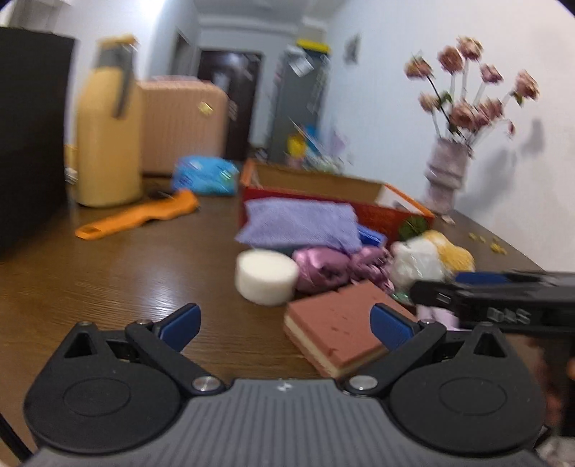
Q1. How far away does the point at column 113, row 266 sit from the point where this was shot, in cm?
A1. 26.2 cm

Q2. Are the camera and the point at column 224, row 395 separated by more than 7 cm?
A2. no

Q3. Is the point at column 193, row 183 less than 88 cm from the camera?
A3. yes

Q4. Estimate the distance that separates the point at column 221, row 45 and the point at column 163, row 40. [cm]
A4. 190.5 cm

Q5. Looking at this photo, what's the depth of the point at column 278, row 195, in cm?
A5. 38.4 cm

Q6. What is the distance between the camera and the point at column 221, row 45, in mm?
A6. 3739 mm

